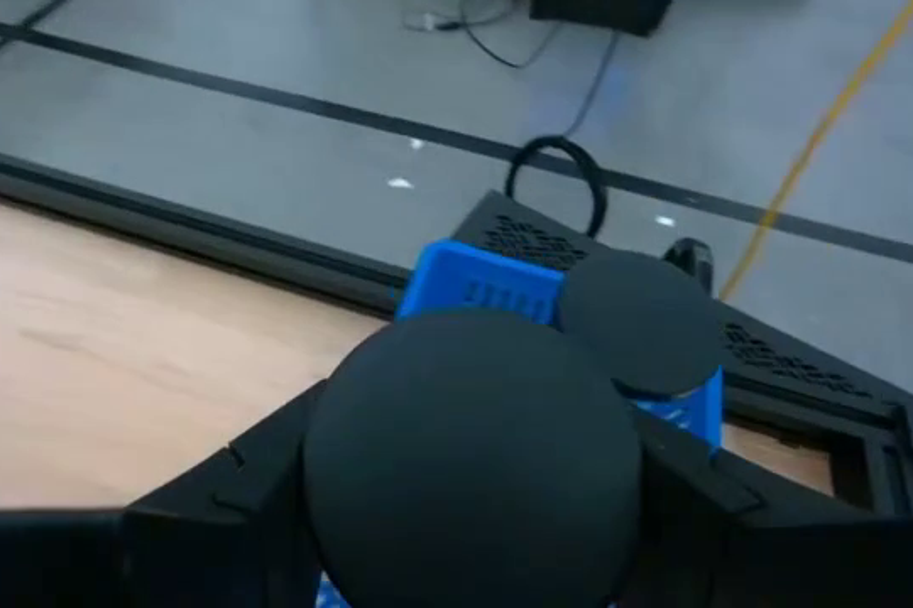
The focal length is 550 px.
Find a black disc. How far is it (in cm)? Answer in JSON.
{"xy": [636, 309], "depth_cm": 15.1}
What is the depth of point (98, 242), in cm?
28.9
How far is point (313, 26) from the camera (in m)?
1.971
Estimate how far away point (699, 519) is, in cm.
6.3
